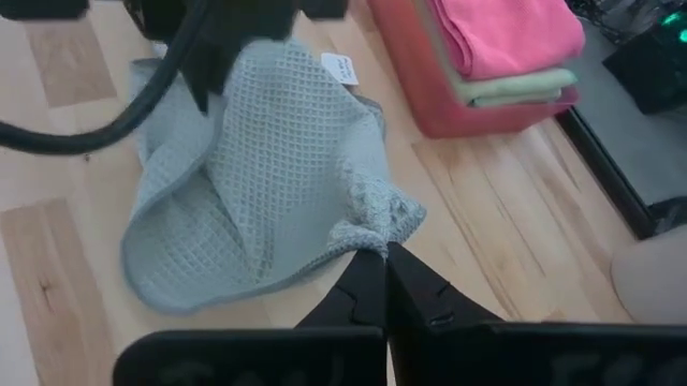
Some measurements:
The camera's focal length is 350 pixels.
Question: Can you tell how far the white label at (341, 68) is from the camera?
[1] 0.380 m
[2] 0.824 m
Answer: 1

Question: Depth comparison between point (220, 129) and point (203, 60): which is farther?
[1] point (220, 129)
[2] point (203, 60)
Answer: 1

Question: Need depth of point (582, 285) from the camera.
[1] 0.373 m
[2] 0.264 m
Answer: 1

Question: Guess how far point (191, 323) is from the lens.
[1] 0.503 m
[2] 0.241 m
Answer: 2

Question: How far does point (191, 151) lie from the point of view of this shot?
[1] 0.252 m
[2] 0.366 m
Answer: 1

